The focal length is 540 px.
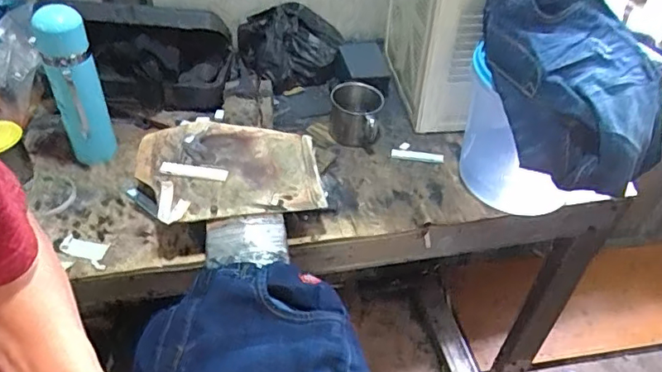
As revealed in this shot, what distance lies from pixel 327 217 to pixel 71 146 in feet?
1.330

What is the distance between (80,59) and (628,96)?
680 millimetres

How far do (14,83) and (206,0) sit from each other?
14.02 inches

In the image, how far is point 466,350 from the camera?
1.480 metres

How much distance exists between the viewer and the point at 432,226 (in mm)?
762

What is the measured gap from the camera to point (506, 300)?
1485 millimetres

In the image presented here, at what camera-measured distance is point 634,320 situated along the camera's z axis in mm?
1649

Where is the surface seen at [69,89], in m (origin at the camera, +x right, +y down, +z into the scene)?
(-0.354, -0.130, 0.734)

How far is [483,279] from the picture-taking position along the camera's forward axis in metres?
1.517

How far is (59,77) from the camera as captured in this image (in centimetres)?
72.8

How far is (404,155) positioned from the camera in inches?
33.81

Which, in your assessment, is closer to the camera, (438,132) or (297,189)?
(297,189)

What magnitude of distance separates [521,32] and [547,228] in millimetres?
312

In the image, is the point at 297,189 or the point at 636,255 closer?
the point at 297,189

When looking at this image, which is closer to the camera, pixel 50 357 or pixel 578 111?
pixel 50 357

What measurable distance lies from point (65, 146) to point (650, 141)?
32.05 inches

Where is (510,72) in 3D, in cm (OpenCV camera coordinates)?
(21.0, -13.3, 63.6)

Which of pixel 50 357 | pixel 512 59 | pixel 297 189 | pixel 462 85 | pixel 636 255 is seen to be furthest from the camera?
pixel 636 255

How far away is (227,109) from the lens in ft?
2.837

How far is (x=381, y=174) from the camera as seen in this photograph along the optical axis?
836 mm

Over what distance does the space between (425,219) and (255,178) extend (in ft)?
0.797

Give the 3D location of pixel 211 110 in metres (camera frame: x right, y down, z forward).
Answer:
(-0.196, -0.124, 0.889)

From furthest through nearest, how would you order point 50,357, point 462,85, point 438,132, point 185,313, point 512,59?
point 438,132 > point 462,85 > point 512,59 > point 185,313 > point 50,357
